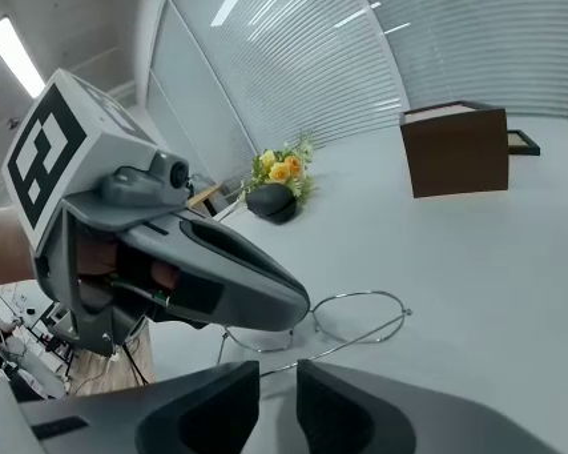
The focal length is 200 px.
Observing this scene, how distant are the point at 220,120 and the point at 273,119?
65.2 centimetres

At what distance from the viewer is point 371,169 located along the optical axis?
41.7cm

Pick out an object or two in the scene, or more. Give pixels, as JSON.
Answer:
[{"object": "wire-rimmed glasses", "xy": [359, 320]}]

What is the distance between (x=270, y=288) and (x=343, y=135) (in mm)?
1024

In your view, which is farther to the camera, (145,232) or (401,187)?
(401,187)

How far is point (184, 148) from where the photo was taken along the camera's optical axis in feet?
8.358

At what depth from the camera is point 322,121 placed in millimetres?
994

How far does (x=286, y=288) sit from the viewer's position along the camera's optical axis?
0.350 ft

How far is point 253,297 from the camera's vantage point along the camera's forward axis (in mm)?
91

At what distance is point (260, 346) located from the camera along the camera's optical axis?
0.503ft

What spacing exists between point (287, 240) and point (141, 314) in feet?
0.740

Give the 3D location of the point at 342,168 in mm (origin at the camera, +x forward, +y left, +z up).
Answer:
(518, -151, 154)

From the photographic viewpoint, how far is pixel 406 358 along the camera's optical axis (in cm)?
9.8

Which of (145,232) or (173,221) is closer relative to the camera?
(145,232)

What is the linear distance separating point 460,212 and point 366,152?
0.427 metres

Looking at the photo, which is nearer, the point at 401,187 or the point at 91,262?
the point at 91,262

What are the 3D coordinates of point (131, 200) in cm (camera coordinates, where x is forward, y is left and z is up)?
(8.7, 7.6, 1.6)

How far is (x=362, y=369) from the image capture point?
0.343ft
